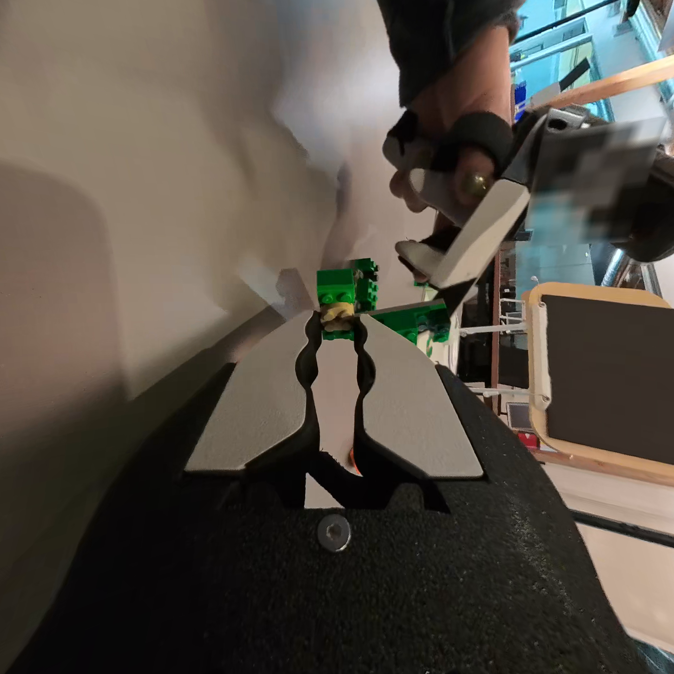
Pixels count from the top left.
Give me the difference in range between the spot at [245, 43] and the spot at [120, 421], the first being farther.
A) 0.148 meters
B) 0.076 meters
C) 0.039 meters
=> C)
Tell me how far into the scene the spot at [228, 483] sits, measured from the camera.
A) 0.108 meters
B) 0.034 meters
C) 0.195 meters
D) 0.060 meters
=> D)
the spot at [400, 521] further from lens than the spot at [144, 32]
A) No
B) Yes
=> A)
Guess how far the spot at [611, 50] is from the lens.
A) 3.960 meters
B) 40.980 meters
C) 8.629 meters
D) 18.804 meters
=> A)
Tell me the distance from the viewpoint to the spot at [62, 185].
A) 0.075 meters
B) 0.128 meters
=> A)
